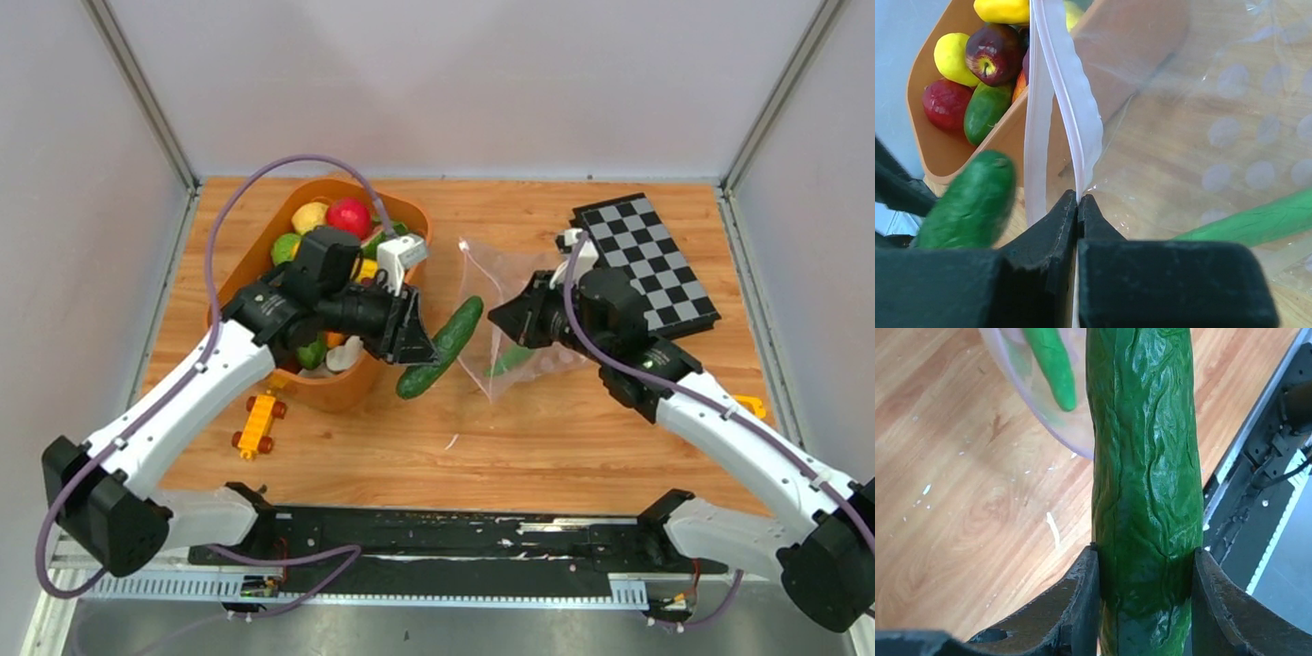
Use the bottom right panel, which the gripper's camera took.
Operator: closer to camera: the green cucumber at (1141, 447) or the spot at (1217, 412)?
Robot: That's the green cucumber at (1141, 447).
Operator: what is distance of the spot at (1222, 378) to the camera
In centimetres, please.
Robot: 46.5 centimetres from the camera.
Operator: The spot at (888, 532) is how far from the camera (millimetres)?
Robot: Roughly 322 millimetres from the viewpoint.
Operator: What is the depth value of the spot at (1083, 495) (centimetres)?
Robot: It's 38.8 centimetres away.
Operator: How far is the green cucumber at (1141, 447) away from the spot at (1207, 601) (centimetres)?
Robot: It's about 4.7 centimetres.
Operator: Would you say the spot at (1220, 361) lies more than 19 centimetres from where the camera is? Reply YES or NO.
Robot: YES.
